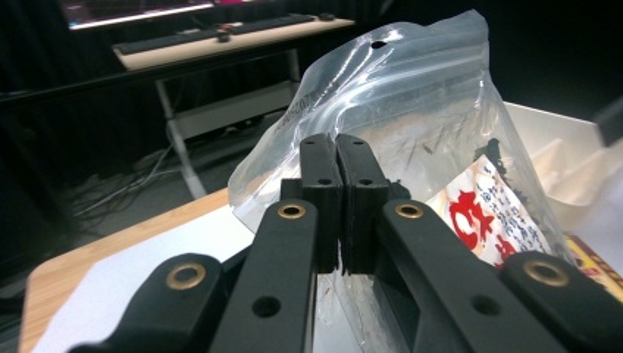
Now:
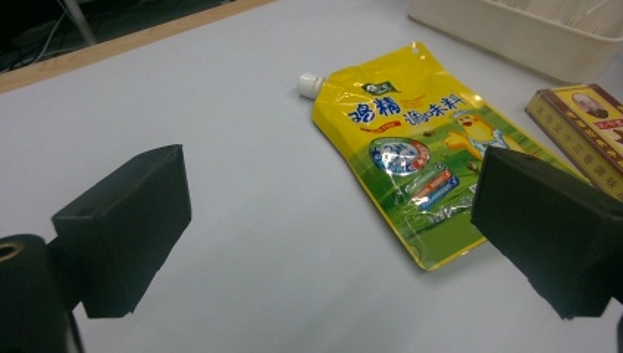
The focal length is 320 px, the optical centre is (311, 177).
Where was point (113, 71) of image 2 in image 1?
[217, 220]
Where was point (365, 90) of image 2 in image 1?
hidden
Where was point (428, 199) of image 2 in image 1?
hidden
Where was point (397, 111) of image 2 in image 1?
hidden
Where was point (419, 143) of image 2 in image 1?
hidden
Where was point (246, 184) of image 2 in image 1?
hidden
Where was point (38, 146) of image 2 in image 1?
hidden
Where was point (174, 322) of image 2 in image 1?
out of view
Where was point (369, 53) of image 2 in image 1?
hidden
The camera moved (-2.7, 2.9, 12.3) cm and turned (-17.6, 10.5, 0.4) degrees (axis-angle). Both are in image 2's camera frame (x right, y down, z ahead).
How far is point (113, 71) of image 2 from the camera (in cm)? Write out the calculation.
Same point in image 1: (217, 220)
Lens distortion: small
With the camera's turn undone = (217, 220) rotated by (17.6, -10.5, -0.4) degrees = (148, 121)
Shift in y = 121 − 71 = 50 px
Pixels from centre = 121 − 177 = -56 px
Depth = (focal length × move down − pixels from centre × move ahead) ÷ shift = (320 × 2.9 − (-56) × 12.3) ÷ 50 = (928 − (-688.8)) ÷ 50 = 1616.8 ÷ 50 = 32.3 cm
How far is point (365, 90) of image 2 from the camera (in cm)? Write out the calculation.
Same point in image 1: hidden, so can't triangulate
Depth by eye ≈ 28.5 cm
